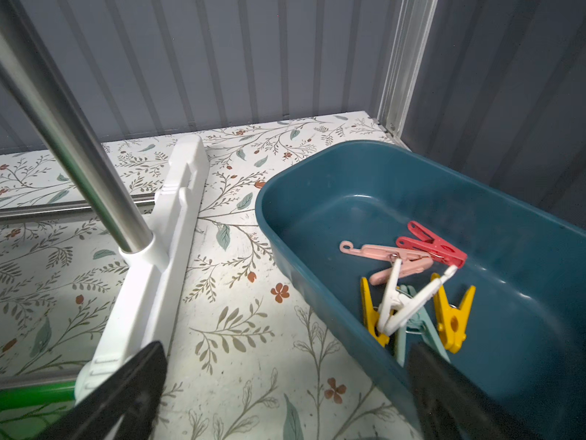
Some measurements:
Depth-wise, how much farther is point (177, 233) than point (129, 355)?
By about 7.7 centimeters.
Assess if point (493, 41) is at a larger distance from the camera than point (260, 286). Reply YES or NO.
YES
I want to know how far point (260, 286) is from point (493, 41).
They're about 34.5 centimeters apart.
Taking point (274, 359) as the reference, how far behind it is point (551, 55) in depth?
Approximately 3.9 centimeters.
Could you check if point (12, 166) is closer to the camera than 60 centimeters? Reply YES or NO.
YES
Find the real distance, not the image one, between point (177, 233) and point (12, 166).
It comes to 35.1 centimeters.
